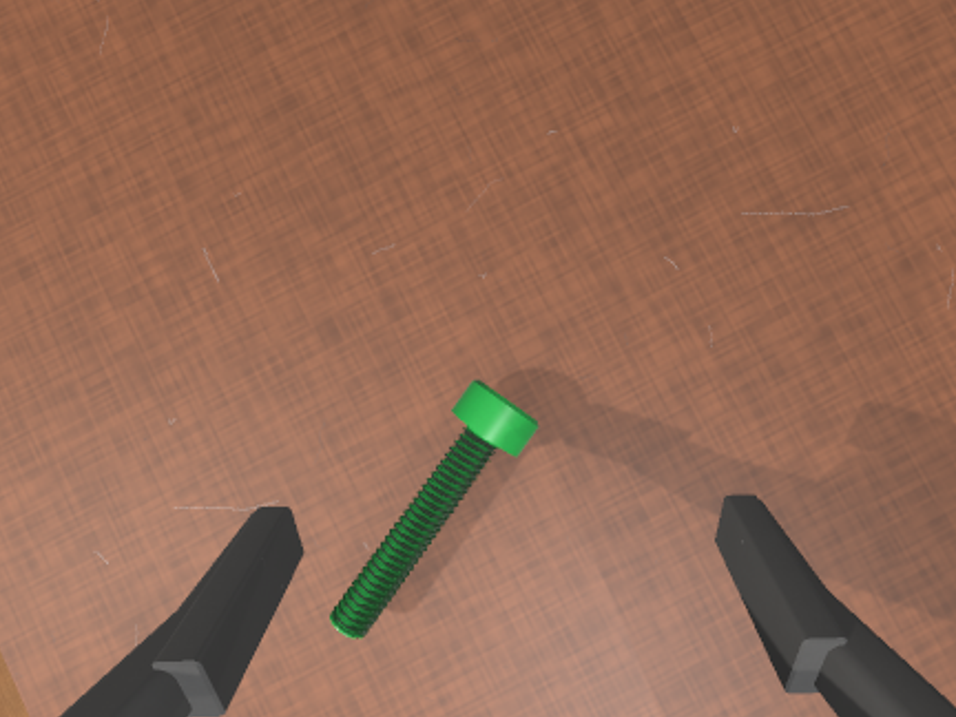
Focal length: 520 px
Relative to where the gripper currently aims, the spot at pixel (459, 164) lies 0.9in left and 2.7in up.
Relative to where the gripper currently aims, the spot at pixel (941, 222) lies 6.9in right and 1.9in up.
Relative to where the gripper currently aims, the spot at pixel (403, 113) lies 1.8in left and 3.5in up.
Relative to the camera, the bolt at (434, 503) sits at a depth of 7.4in.
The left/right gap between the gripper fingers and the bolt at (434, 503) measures 1.2in left.
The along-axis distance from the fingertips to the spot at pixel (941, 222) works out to 4.7in.
